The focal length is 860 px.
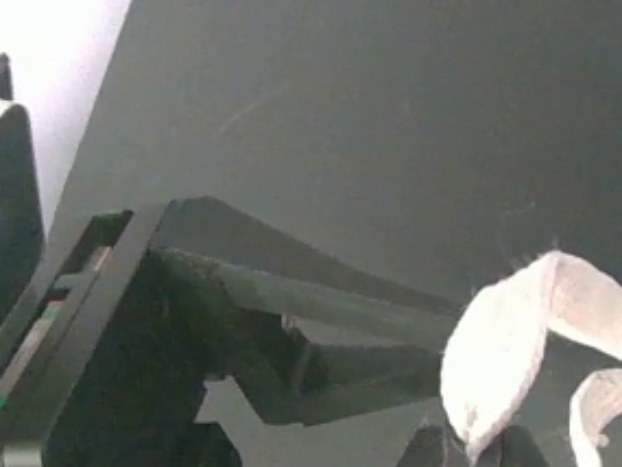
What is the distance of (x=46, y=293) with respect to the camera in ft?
0.63

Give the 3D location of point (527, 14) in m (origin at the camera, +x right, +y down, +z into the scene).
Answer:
(0.090, -0.091, 0.343)

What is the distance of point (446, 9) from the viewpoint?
1.248 ft

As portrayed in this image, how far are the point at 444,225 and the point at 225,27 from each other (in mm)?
229

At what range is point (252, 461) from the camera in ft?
1.37

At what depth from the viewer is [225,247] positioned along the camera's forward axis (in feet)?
0.62

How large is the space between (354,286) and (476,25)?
8.55 inches

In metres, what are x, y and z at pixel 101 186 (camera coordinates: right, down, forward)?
(-0.136, -0.032, 0.591)

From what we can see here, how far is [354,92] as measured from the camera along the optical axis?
0.42 meters

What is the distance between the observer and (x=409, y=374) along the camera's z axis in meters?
0.20

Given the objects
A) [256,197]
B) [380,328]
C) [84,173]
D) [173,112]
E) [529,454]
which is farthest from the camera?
[84,173]

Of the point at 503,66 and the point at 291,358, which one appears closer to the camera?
the point at 291,358

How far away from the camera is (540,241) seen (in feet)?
1.04

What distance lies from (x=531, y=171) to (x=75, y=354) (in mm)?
206

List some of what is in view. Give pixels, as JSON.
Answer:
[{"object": "white lace", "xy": [511, 326]}]

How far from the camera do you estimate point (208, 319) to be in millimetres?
201

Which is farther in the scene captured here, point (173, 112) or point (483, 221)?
point (173, 112)

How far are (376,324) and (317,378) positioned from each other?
3.9 cm
